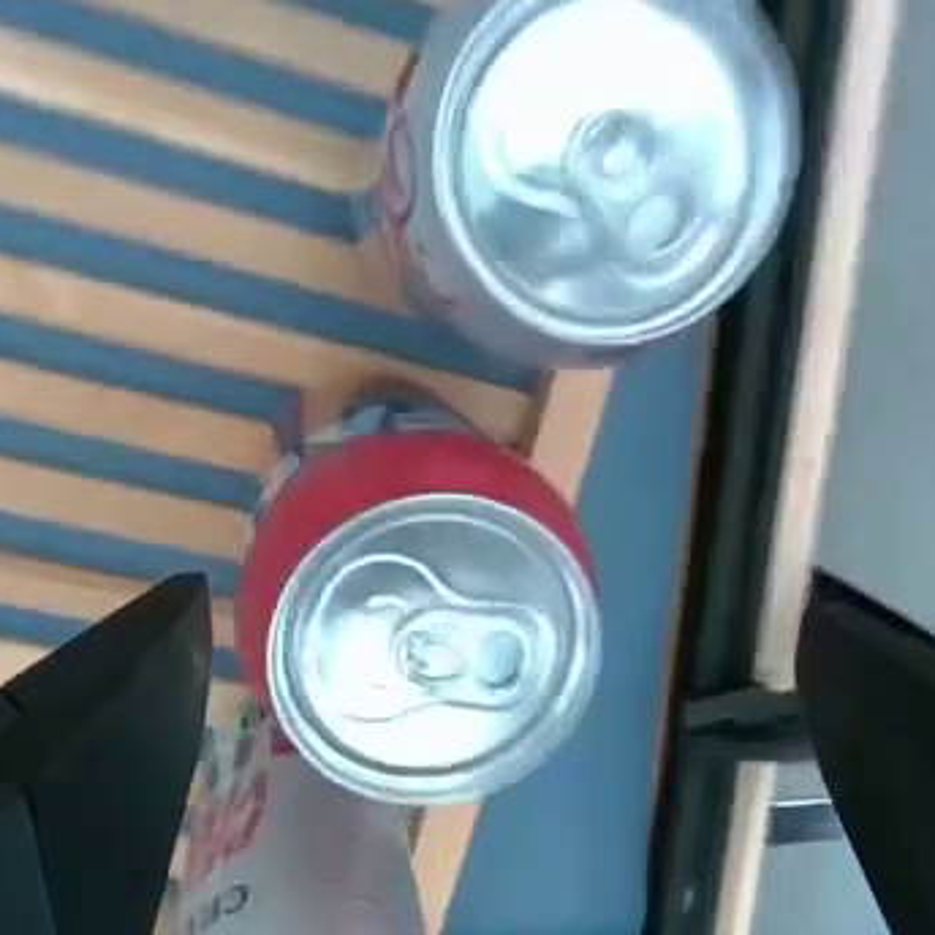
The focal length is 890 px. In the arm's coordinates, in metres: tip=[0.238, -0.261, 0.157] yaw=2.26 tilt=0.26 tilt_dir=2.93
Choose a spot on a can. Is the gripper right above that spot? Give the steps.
Can: at (414, 588)
Where the gripper would land: (460, 572)
Offset right in the image ≈ -0.007 m
Offset up in the image ≈ -0.002 m
Image right, in the arm's axes = (cos(yaw), sin(yaw)) = (cos(2.26), sin(2.26)) = (-0.636, 0.772)
Image up, in the arm's axes = (-sin(yaw), cos(yaw)) = (-0.772, -0.636)
Move = offset right * image right + offset up * image up = -0.007 * (-0.636, 0.772) + (-0.002) * (-0.772, -0.636) = (0.006, -0.004) m
Goal = tip + move = (0.238, -0.261) + (0.006, -0.004) = (0.244, -0.265) m
Length of the move = sqrt(0.006^2 + (-0.004)^2) = 0.007 m
Lined up (within 0.02 m)? 0.007 < 0.02, so yes
